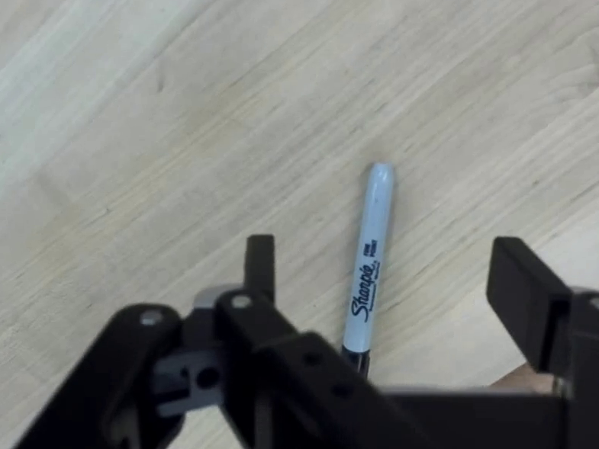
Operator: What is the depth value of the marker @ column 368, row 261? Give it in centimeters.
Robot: about 24.3 centimeters
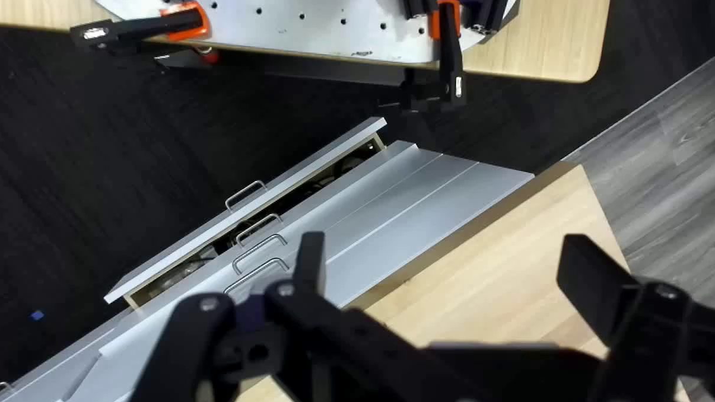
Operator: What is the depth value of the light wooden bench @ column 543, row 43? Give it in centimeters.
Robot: about 46.2 centimeters
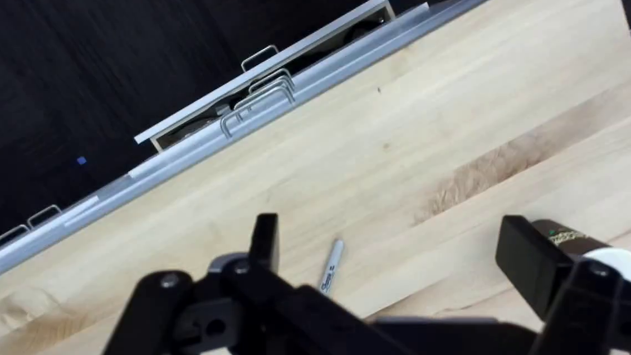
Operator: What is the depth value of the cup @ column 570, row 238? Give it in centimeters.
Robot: about 44.0 centimeters
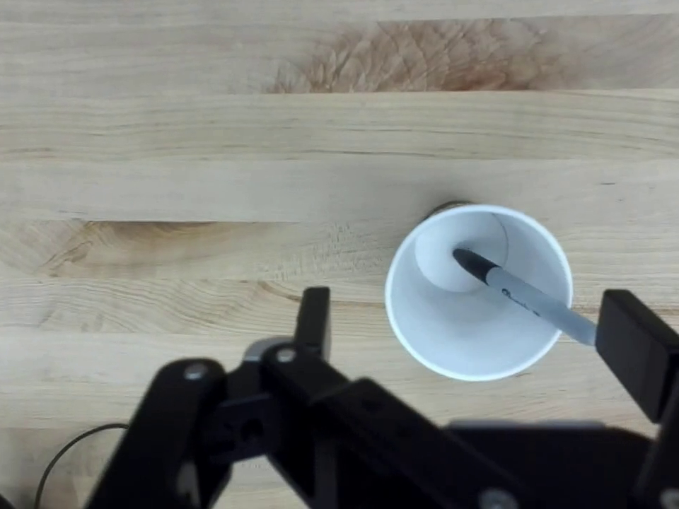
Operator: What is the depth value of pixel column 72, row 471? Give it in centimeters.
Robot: about 43.8 centimeters
